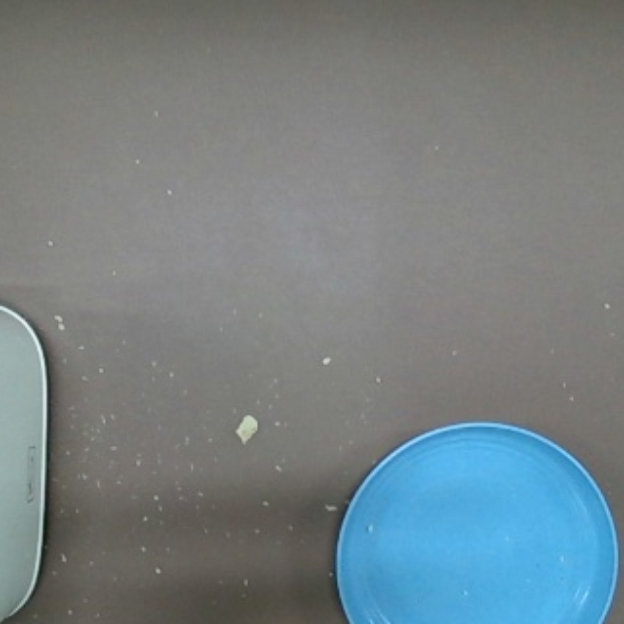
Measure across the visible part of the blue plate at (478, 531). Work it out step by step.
Real size ≈ 19.6 cm
Edges: (338, 558), (617, 558)
Apparent size = 617 - 338 = 279 px
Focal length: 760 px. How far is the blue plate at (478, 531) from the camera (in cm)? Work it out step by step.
Depth = focal length × real size / apparent size = 760 × 19.6 / 279 = 53.4 cm
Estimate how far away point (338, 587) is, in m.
0.54
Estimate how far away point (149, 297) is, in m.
0.54
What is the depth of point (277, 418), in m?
0.55
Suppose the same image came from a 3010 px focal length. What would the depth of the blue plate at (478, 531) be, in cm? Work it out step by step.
Depth = focal length × real size / apparent size = 3010 × 19.6 / 279 = 211.5 cm
